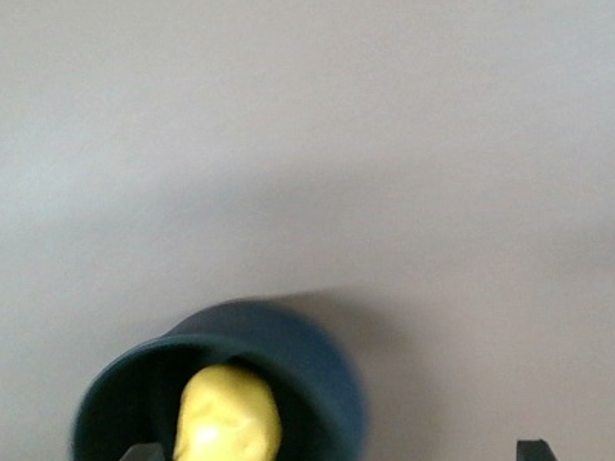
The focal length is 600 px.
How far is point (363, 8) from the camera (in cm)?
35.6
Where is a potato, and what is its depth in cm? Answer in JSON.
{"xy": [228, 435], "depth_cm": 35.5}
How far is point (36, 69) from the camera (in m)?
0.39
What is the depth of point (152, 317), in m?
0.41
